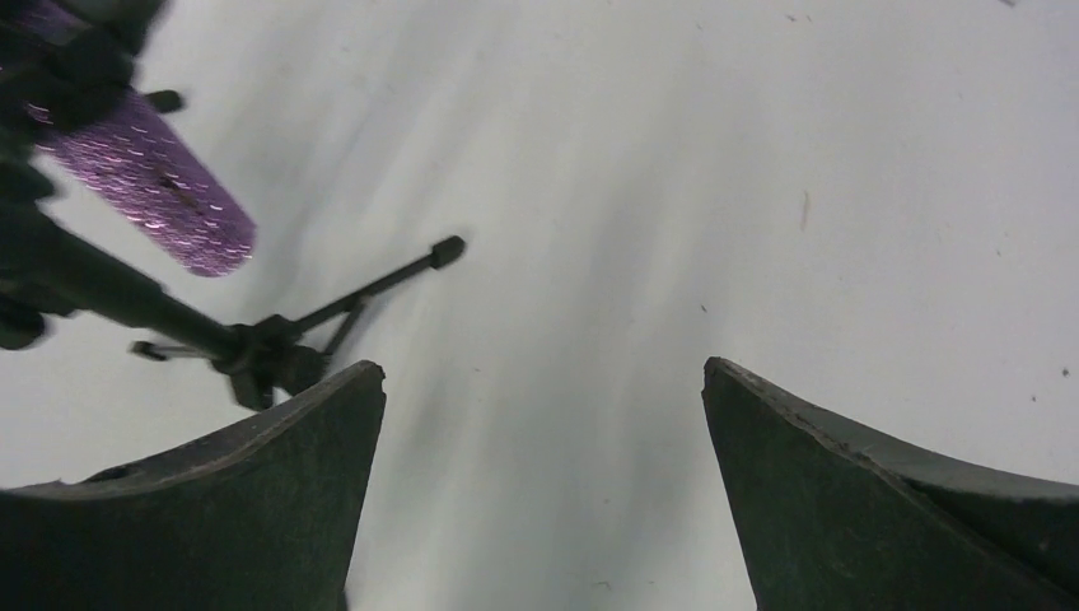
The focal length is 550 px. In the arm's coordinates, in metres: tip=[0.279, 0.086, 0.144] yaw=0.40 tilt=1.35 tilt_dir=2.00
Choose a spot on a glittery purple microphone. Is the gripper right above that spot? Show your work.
Glittery purple microphone: pixel (125, 155)
Spot straight below the gripper: (581, 461)
Gap right in the picture ≈ -0.154 m
Gap up in the picture ≈ 0.088 m
Picture right, in the arm's axes = (cos(yaw), sin(yaw)) = (cos(0.40), sin(0.40)) = (0.921, 0.389)
Picture up, in the arm's axes = (-sin(yaw), cos(yaw)) = (-0.389, 0.921)
Move = gap right · picture right + gap up · picture up = -0.154 · (0.921, 0.389) + 0.088 · (-0.389, 0.921) = (-0.176, 0.021) m
Target = tip + move = (0.279, 0.086) + (-0.176, 0.021) = (0.103, 0.107) m
Distance to move = √((-0.176)² + 0.021²) = 0.177 m
Lined up (within 0.02 m)? 0.177 ≥ 0.02, so no
